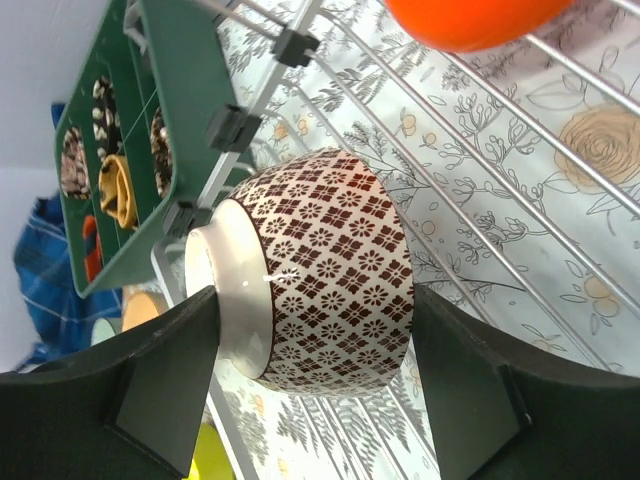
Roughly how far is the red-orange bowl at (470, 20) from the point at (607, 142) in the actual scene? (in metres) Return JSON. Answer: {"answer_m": 0.086}
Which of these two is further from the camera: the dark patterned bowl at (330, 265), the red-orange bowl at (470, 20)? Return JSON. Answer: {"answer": "red-orange bowl"}
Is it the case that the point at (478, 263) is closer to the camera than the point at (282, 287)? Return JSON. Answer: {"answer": false}
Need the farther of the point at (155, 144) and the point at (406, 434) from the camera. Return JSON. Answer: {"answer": "point at (155, 144)"}
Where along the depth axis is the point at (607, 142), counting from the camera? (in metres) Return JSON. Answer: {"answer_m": 0.178}
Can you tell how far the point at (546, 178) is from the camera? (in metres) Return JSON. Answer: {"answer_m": 0.196}
